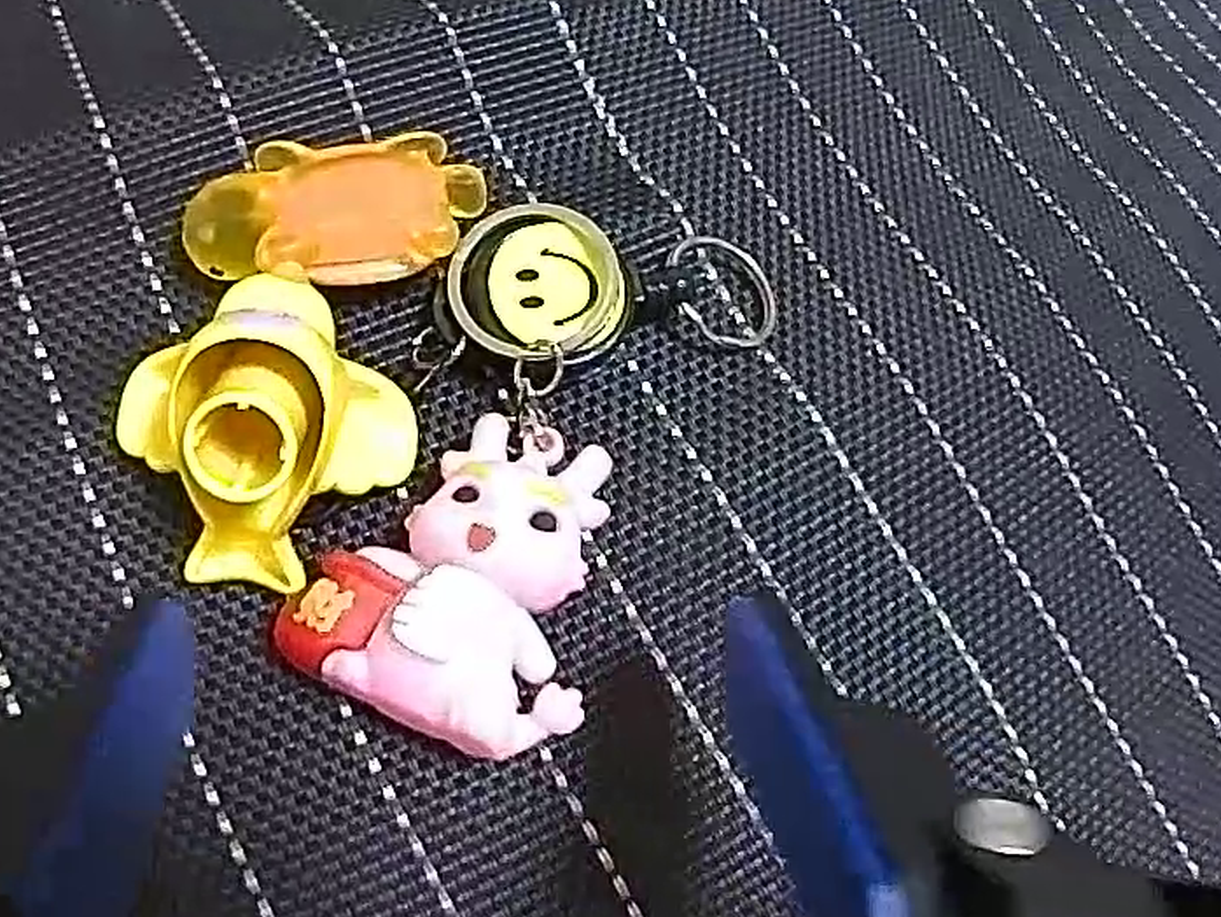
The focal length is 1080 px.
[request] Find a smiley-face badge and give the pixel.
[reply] [536, 277]
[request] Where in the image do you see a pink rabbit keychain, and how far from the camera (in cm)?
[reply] [474, 594], 12.4 cm
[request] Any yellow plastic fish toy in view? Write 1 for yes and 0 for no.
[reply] 1
